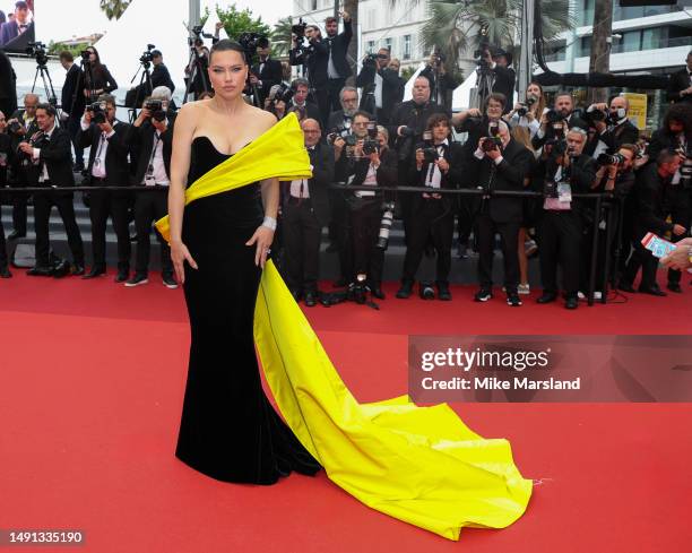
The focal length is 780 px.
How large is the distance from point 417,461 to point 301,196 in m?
4.26

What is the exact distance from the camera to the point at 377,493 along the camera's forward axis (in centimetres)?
310

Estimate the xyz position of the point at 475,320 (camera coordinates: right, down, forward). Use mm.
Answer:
(1067, 363, 6426)

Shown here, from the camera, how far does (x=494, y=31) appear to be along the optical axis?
12.5 metres

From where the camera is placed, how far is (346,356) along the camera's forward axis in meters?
5.24

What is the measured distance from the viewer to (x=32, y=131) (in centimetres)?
830

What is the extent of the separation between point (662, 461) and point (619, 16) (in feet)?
122

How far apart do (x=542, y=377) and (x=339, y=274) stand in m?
3.58

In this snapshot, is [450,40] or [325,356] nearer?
[325,356]

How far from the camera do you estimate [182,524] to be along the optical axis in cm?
287

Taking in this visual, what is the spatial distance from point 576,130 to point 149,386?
179 inches

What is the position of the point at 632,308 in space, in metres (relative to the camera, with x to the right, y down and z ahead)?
(2.58, 0.29, 7.02)

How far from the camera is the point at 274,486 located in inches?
127

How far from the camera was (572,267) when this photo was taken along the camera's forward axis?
6.96 metres

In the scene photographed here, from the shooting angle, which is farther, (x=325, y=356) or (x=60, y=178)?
(x=60, y=178)

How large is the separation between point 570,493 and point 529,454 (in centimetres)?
43

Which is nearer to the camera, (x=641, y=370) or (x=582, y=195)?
(x=641, y=370)

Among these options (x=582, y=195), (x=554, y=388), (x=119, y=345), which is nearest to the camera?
(x=554, y=388)

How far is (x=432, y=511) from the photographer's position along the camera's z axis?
2.95 meters

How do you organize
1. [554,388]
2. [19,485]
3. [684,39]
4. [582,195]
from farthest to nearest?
[684,39]
[582,195]
[554,388]
[19,485]

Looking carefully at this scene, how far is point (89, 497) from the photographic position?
3.05m

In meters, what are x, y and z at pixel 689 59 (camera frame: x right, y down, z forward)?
(3.45, -2.18, 7.83)

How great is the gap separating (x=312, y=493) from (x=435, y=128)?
464 centimetres
